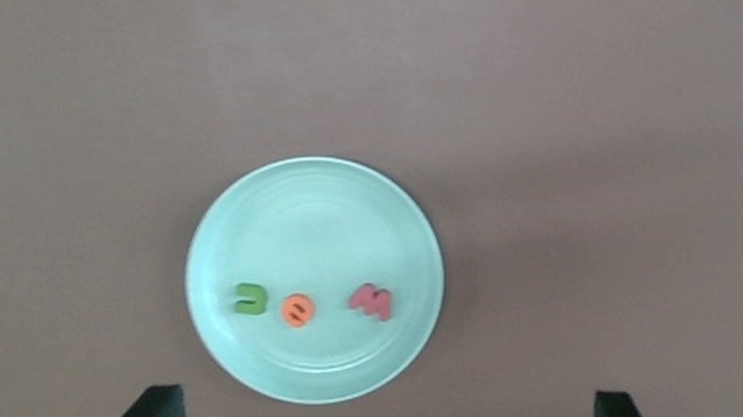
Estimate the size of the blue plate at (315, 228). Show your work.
True size ≈ 19.9 cm
Opposite edges: (187, 280), (443, 280)
Size in the image = 443 - 187 = 256 px
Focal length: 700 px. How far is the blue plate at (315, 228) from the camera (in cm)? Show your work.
Depth = focal length · true size / size in the image = 700 · 19.9 / 256 = 54.4 cm
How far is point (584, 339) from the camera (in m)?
0.580
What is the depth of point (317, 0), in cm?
54.7
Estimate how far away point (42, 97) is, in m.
0.544
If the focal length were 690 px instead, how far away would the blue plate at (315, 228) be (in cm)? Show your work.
Depth = focal length · true size / size in the image = 690 · 19.9 / 256 = 53.6 cm
